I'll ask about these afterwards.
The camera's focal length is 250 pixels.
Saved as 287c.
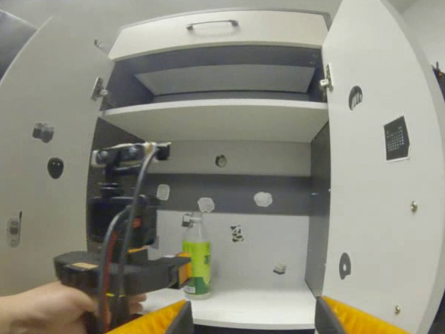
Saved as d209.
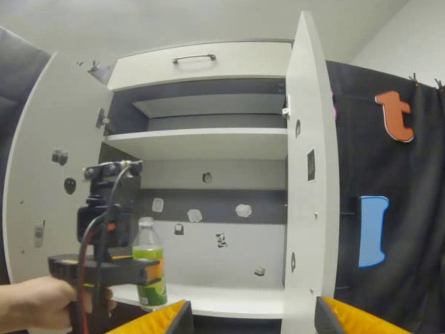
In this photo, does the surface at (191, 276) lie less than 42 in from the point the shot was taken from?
yes
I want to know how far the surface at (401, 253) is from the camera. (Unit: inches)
28 in
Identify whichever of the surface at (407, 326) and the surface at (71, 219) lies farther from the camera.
the surface at (407, 326)
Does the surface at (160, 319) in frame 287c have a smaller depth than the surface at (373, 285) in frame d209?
yes
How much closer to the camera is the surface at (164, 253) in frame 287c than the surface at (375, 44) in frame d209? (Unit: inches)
34 in
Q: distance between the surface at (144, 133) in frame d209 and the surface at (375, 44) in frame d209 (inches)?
86 in
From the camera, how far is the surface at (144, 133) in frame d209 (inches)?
23 in
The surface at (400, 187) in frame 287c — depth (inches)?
7 in
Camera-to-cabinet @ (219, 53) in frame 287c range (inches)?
20 in
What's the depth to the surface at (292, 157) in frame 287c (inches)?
27 in
